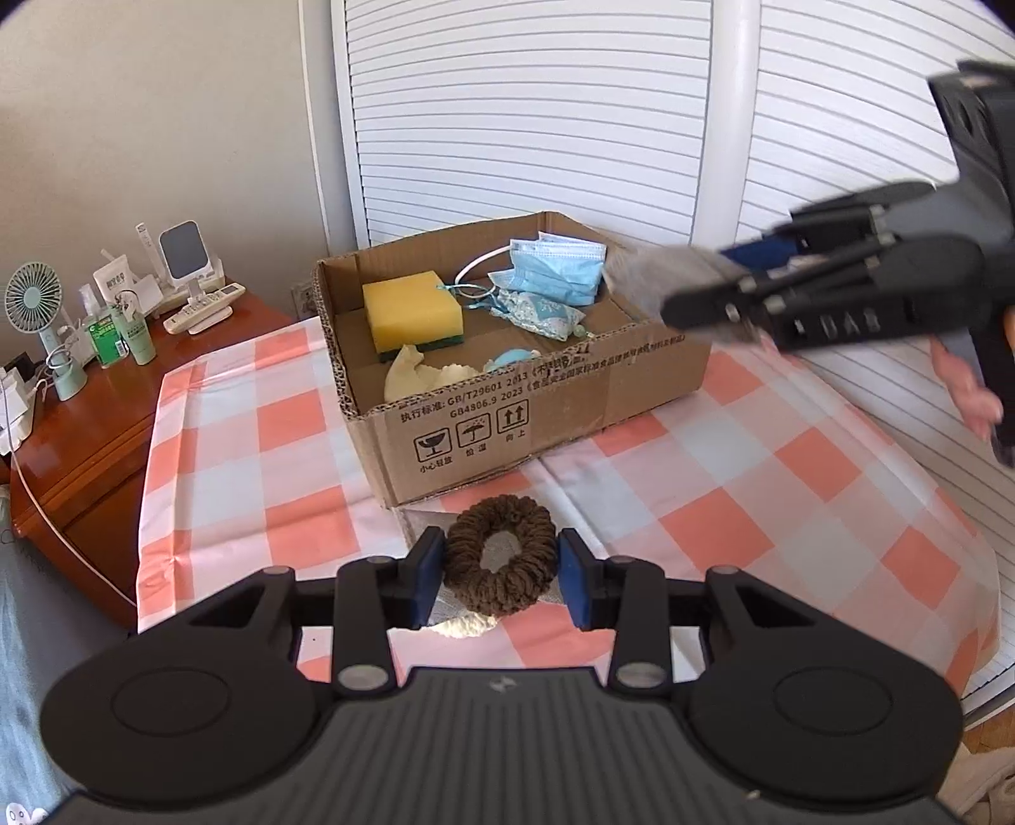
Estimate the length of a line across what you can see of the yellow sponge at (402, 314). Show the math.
Actual span: about 6.9 cm
Edges: (368, 323), (457, 302)
Span in the image = sqrt((457 - 368)^2 + (323 - 302)^2) = 91 px
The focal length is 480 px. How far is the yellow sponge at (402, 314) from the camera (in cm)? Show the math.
Distance from the camera = focal length * actual span / span in the image = 480 * 6.9 / 91 = 36.4 cm
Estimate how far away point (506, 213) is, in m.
0.677
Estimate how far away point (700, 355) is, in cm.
31.2
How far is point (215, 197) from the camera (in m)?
0.706
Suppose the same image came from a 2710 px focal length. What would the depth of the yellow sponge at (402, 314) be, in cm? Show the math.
Distance from the camera = focal length * actual span / span in the image = 2710 * 6.9 / 91 = 205.5 cm
